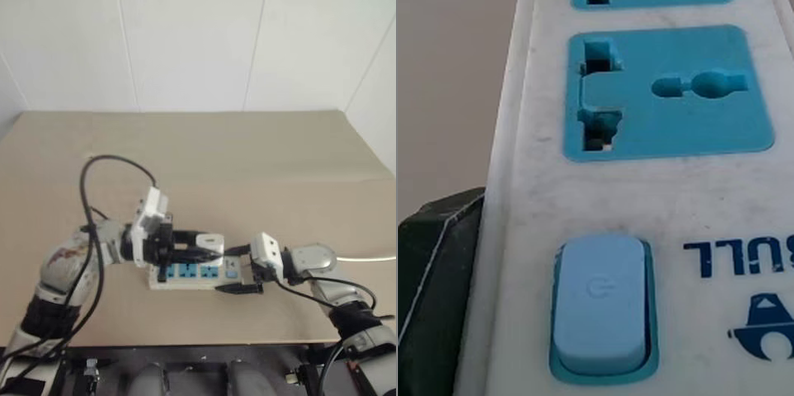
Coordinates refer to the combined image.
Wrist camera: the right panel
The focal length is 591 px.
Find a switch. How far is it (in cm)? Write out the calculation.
Pixel: (597, 306)
Edge pixels: (600, 235), (600, 377)
Span in pixels = 377 − 235 = 142 px
True span ≈ 1.8 cm
Distance = focal length × true span ÷ span in pixels = 591 × 1.8 ÷ 142 = 7.5 cm
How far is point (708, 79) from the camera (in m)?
0.11
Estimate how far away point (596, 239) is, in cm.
7.7
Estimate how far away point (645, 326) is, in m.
0.07
